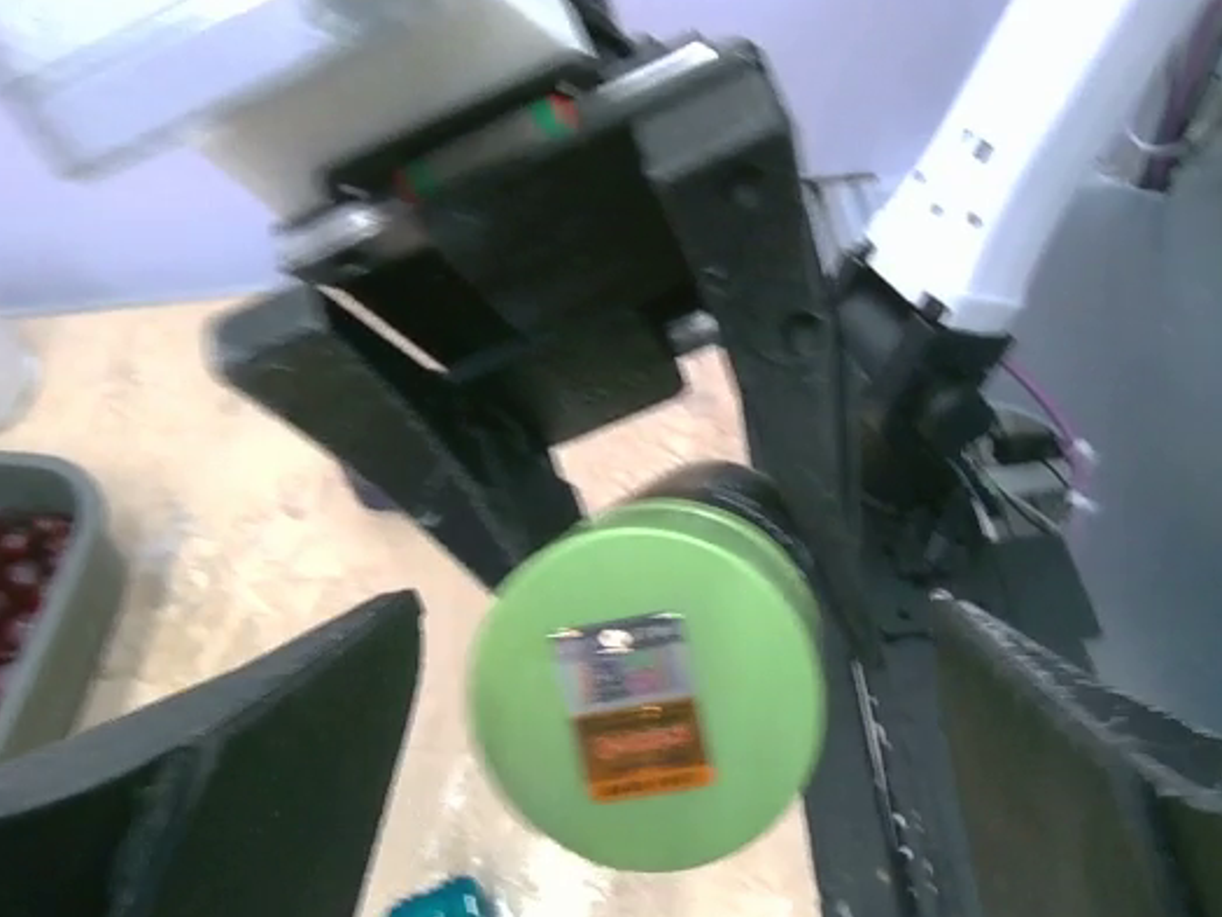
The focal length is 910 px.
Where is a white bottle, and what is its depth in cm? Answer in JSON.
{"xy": [1, 374], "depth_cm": 58.0}
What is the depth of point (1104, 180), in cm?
69.3
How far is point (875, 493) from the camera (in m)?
0.490
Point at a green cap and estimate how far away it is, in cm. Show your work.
Pixel: (644, 661)
Opposite edges: (469, 700), (820, 672)
Size in the image = sqrt((820 - 469)^2 + (700 - 672)^2) = 352 px
True size ≈ 5.0 cm
Distance from the camera = focal length * true size / size in the image = 910 * 5.0 / 352 = 12.9 cm
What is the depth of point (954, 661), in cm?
13.8
